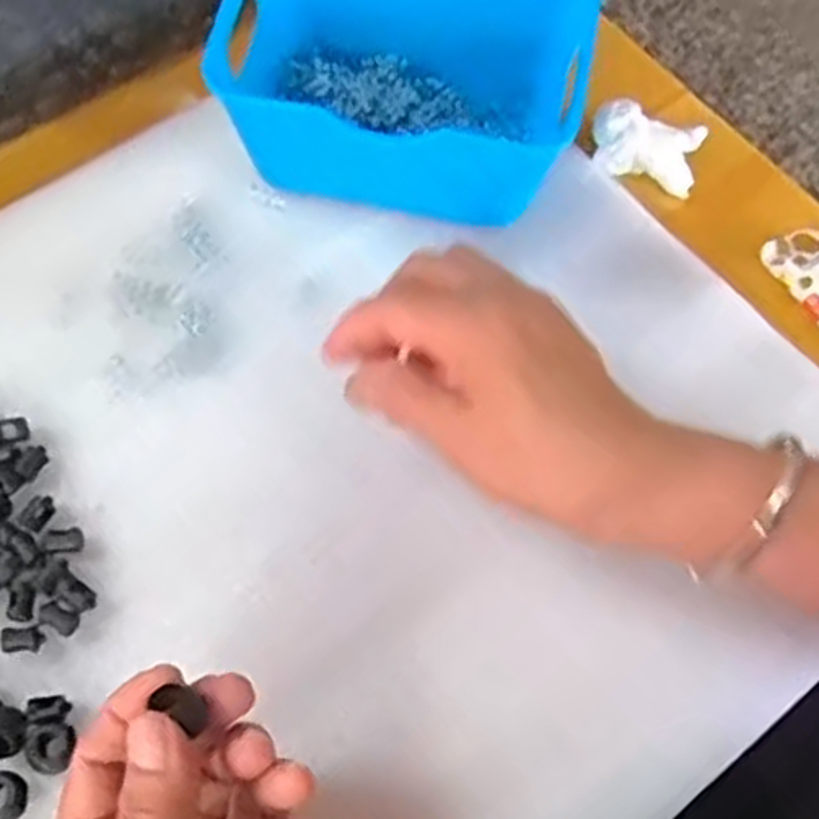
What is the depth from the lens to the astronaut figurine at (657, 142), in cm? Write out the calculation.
Opposite edges: (594, 115), (698, 149)
Real span across the line of sight ≈ 5.2 cm
Span in the image = √((698 - 594)² + (149 - 115)²) = 109 px
Focal length ≈ 1010 px
Depth = focal length · real span / span in the image = 1010 · 5.2 / 109 = 48.2 cm
